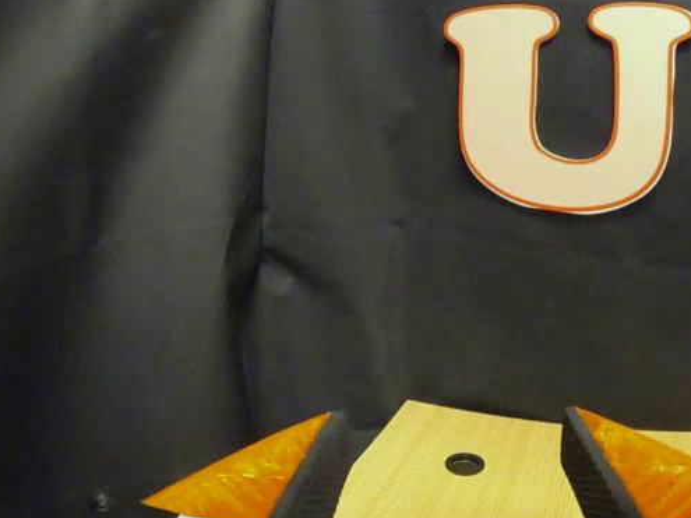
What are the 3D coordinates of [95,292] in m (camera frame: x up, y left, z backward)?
(-0.049, 0.319, -0.498)

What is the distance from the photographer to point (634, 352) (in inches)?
20.06

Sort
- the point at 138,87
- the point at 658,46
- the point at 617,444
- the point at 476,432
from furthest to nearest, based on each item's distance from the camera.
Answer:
the point at 476,432 → the point at 138,87 → the point at 658,46 → the point at 617,444

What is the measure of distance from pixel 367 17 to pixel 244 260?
0.462 m

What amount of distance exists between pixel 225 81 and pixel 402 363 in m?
0.581

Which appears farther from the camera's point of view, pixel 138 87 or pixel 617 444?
pixel 138 87

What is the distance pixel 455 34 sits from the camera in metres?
0.548

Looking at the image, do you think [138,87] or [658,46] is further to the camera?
[138,87]

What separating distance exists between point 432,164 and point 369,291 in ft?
0.790

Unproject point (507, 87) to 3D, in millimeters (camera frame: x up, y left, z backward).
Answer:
(262, -206, -525)

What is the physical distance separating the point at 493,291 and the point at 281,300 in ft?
1.078

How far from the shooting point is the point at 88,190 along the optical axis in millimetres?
477

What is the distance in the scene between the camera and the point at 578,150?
0.488m

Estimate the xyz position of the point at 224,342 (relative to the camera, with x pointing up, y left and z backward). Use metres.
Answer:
(-0.134, 0.178, -0.615)

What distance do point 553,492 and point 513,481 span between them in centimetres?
6.1

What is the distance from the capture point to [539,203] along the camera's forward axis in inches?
21.31

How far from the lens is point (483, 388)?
0.677m

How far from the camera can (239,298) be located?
640 millimetres

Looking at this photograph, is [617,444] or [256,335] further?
[256,335]

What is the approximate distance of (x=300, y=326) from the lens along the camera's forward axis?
2.345ft

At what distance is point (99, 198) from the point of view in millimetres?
489

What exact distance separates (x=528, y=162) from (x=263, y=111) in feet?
1.292

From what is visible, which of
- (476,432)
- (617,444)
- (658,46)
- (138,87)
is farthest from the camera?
(476,432)
